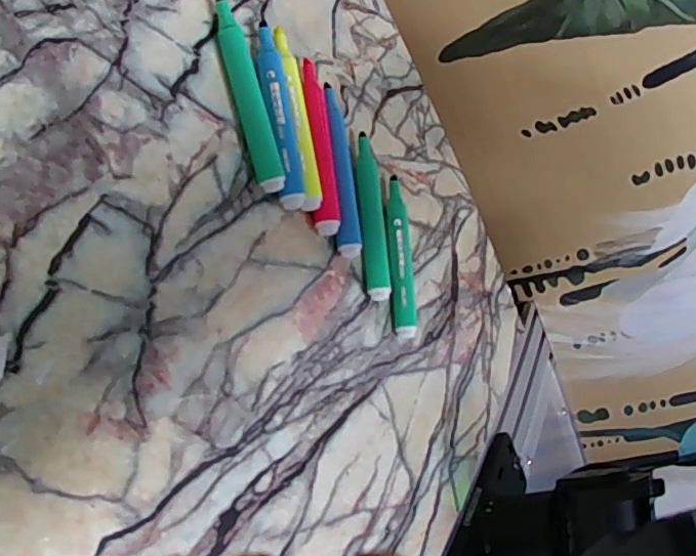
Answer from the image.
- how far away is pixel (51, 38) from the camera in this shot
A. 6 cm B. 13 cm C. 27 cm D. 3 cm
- C
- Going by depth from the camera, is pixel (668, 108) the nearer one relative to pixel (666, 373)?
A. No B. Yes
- B
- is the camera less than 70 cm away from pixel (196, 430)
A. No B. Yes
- B
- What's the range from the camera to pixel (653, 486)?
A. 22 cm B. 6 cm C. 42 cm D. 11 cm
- C
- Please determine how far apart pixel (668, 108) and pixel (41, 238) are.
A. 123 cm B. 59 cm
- B
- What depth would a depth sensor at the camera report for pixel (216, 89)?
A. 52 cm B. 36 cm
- B
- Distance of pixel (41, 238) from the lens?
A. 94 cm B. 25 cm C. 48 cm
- B
